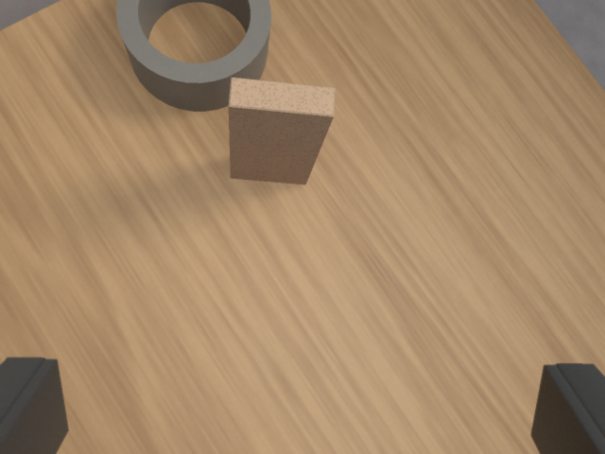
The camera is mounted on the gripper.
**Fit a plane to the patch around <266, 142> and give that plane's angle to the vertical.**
0 deg

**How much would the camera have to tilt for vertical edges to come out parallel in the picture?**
76 deg

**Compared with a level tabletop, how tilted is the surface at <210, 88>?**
90 deg

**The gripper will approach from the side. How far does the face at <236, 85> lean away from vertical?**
89 deg

